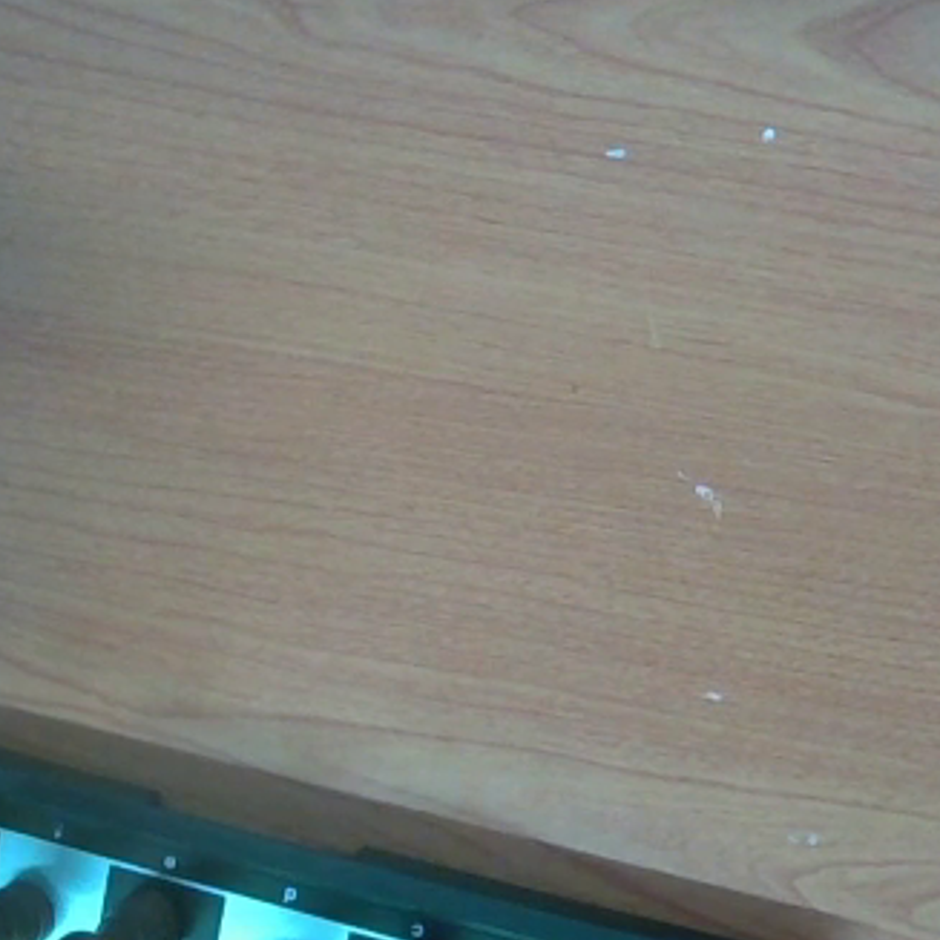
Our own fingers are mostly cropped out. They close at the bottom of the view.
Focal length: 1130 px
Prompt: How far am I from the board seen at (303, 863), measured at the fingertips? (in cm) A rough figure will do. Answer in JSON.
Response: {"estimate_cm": 18}

